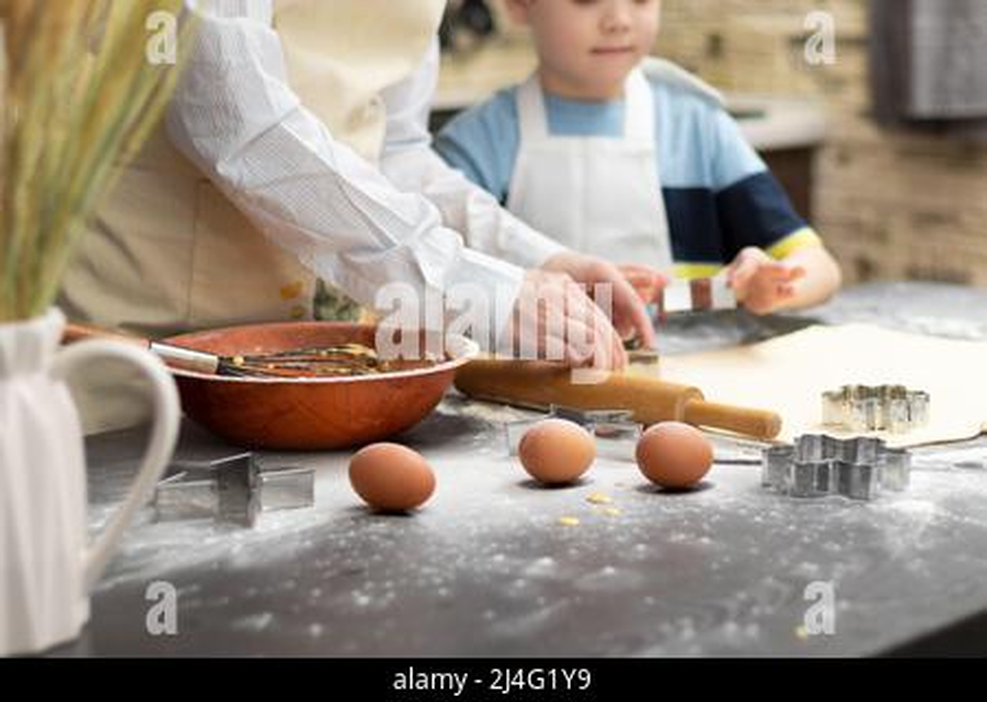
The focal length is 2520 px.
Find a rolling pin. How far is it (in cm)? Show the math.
Pixel: (608, 395)
Edges: (457, 374), (779, 422)
Span in the image = √((779 − 457)² + (422 − 374)²) = 326 px
Real span ≈ 24.3 cm
Distance from the camera = focal length × real span ÷ span in the image = 2520 × 24.3 ÷ 326 = 187.8 cm
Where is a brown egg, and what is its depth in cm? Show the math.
Pixel: (391, 477)
Edges: (349, 466), (433, 490)
Span in the image = √((433 − 349)² + (490 − 466)²) = 87 px
Real span ≈ 5.6 cm
Distance from the camera = focal length × real span ÷ span in the image = 2520 × 5.6 ÷ 87 = 162.2 cm
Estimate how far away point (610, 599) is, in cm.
147.4
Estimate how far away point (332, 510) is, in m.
1.64
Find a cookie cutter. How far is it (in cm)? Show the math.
Pixel: (231, 490)
Edges: (154, 494), (314, 485)
Span in the image = √((314 − 154)² + (494 − 485)²) = 160 px
Real span ≈ 10.3 cm
Distance from the camera = focal length × real span ÷ span in the image = 2520 × 10.3 ÷ 160 = 162.2 cm
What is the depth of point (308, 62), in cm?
195.1
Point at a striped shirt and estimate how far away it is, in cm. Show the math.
Pixel: (685, 170)
Edges: (457, 117), (817, 235)
Span in the image = √((817 − 457)² + (235 − 117)²) = 379 px
Real span ≈ 36.4 cm
Distance from the camera = focal length × real span ÷ span in the image = 2520 × 36.4 ÷ 379 = 242.0 cm
